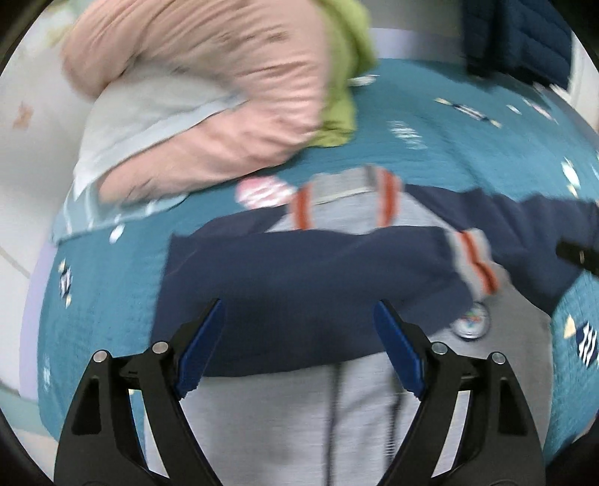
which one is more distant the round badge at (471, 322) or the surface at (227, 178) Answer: surface at (227, 178)
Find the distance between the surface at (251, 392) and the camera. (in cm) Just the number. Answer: 18.1
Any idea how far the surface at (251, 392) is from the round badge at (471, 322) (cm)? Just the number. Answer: 23.1
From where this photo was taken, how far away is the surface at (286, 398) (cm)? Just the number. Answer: 17.4
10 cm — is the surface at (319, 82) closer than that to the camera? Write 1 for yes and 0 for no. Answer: 0
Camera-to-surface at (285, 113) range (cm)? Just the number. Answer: 25.9
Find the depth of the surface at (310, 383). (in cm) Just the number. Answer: 18.1
